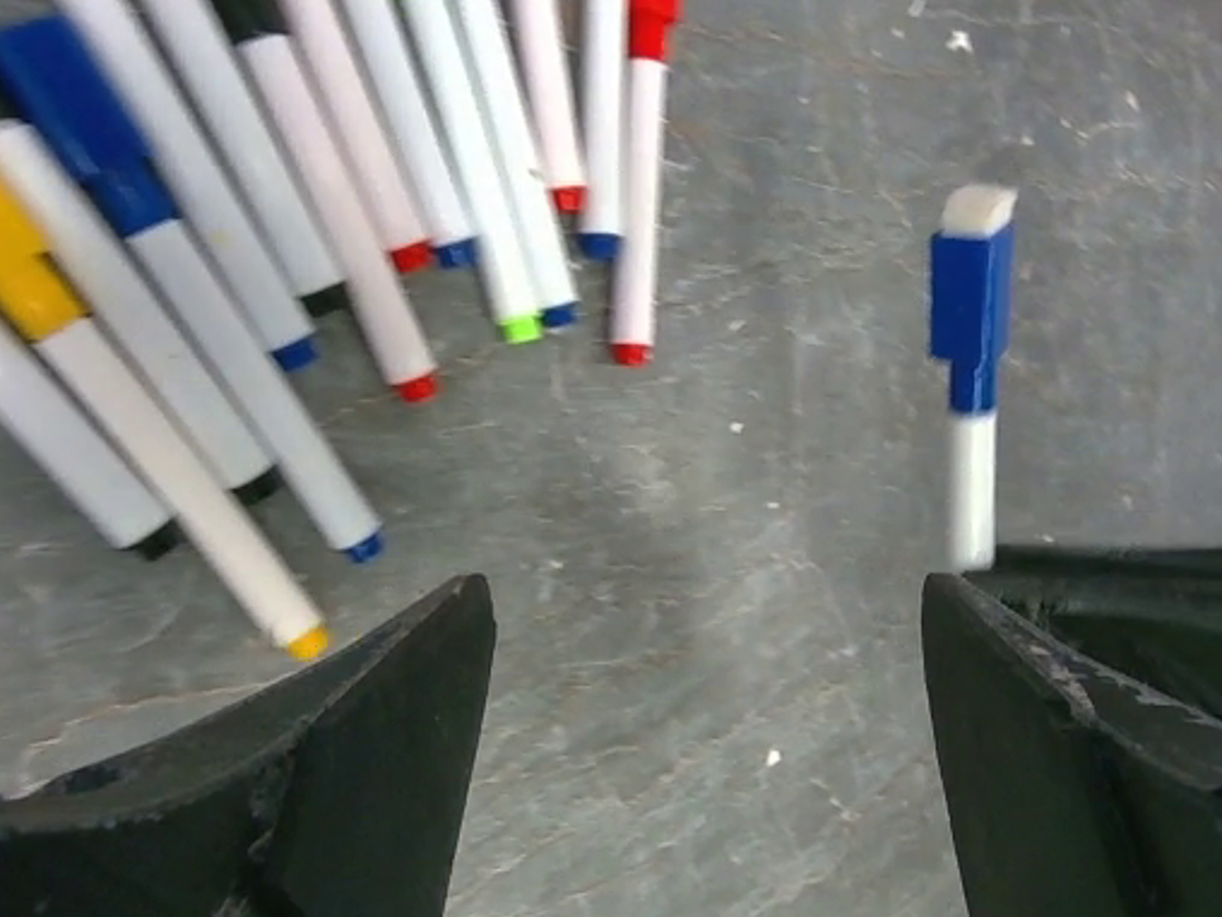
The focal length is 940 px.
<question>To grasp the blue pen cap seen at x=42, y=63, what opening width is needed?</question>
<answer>1.3 cm</answer>
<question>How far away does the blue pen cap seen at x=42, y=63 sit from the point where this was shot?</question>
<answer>14.6 cm</answer>
